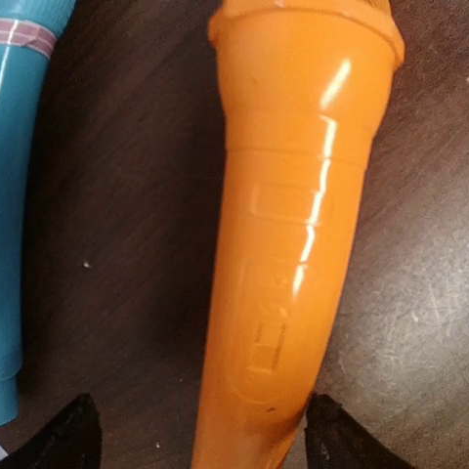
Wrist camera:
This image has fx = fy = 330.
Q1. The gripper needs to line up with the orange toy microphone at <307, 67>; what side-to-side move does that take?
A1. right: 21mm

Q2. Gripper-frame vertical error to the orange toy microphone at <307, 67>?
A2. up: 95mm

